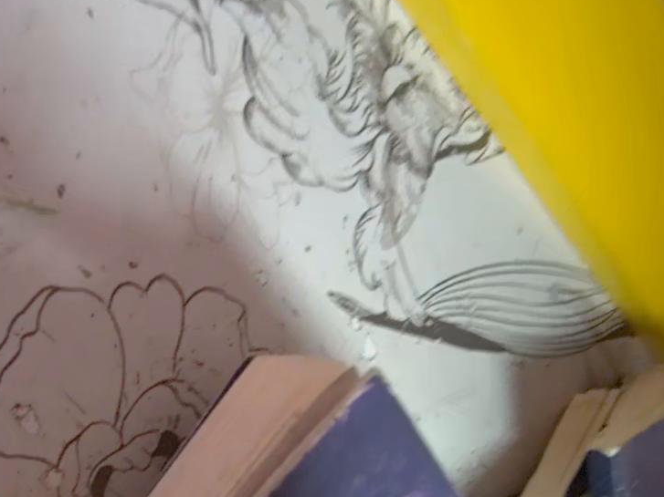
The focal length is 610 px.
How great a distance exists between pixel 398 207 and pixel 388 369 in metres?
0.05

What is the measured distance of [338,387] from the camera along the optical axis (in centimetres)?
11.4

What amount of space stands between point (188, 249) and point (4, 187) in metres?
0.05

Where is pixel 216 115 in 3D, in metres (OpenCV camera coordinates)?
(-0.030, -0.031, 0.157)

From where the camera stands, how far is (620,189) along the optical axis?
294 mm

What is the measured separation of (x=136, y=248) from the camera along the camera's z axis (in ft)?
0.45

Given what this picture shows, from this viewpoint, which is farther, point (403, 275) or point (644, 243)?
point (644, 243)

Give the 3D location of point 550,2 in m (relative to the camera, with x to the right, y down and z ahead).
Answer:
(0.070, -0.077, 0.252)

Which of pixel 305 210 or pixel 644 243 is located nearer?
pixel 305 210

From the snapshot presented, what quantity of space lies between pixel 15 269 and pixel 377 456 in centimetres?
8.0

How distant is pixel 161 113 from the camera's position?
0.475ft

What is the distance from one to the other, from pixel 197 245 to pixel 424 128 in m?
0.10

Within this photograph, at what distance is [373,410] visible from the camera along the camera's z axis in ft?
0.37

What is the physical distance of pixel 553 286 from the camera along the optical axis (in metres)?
0.28

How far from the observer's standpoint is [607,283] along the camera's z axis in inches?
12.08

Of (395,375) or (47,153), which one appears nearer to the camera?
(47,153)

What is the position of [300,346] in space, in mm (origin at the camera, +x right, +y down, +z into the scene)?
(-10, 26, 175)

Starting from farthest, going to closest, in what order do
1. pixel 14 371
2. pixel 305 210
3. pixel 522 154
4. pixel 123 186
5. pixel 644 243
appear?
pixel 644 243
pixel 522 154
pixel 305 210
pixel 123 186
pixel 14 371

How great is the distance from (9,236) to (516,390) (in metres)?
0.20

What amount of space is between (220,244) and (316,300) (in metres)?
0.04

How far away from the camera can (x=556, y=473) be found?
0.792ft

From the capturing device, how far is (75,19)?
13.0 centimetres

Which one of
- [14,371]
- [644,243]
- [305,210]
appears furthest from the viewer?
[644,243]
